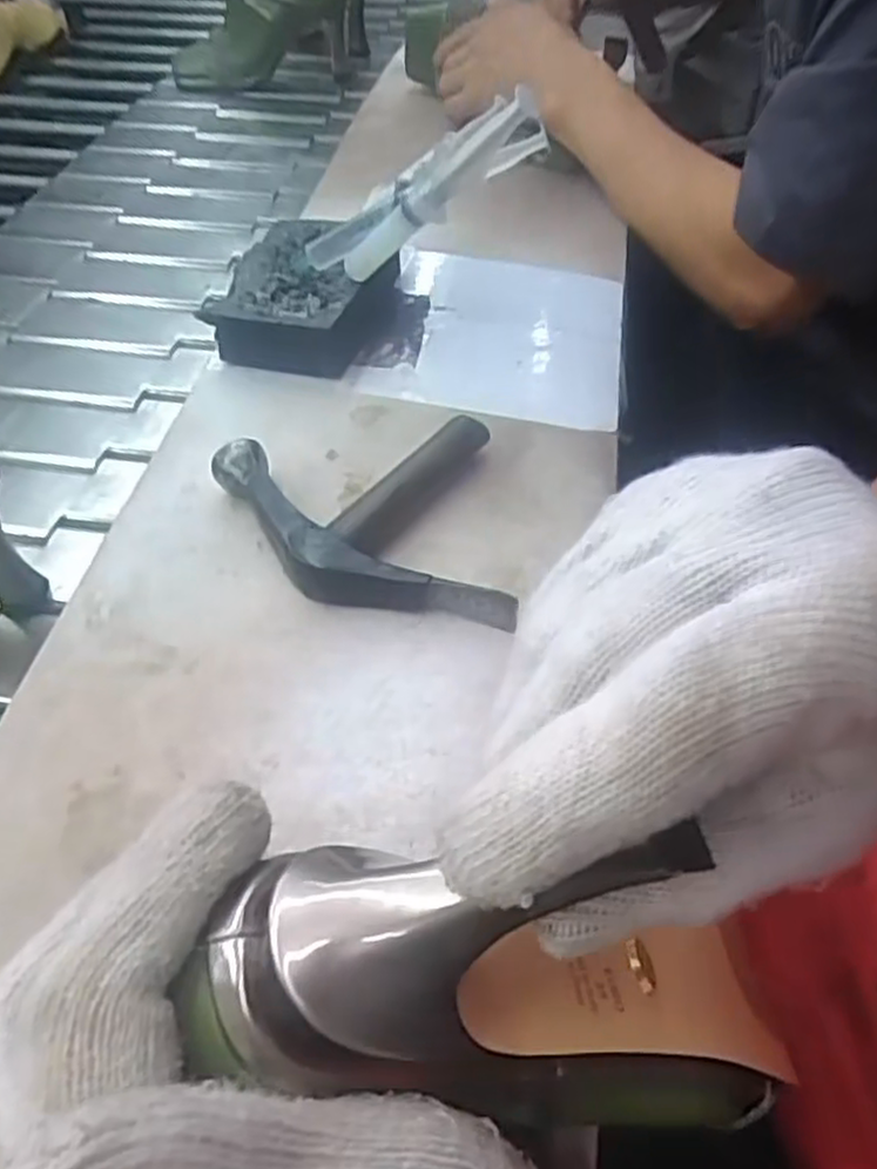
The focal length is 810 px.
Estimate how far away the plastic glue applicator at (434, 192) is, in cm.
43.6
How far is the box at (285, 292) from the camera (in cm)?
50.8
